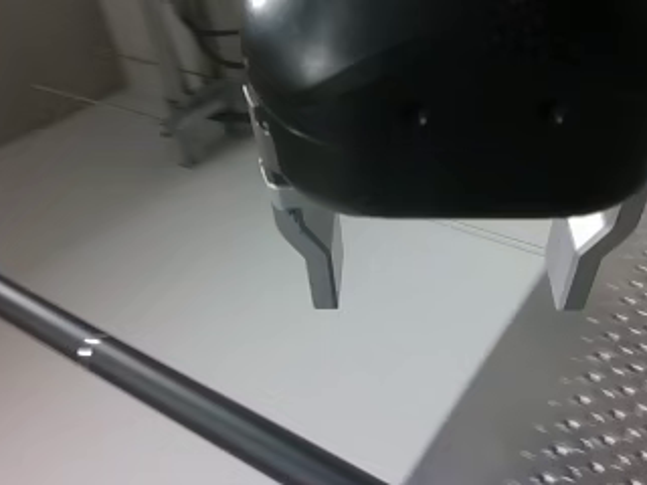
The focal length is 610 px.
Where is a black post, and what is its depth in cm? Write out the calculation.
Pixel: (298, 463)
Opposite edges: (155, 408), (174, 372)
Apparent size = sqrt((174 - 155)^2 + (408 - 372)^2) = 41 px
Physical size: about 2.6 cm
Distance = focal length * physical size / apparent size = 610 * 2.6 / 41 = 38.7 cm
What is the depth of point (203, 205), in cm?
186.2
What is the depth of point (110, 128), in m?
2.282
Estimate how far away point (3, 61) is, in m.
2.094
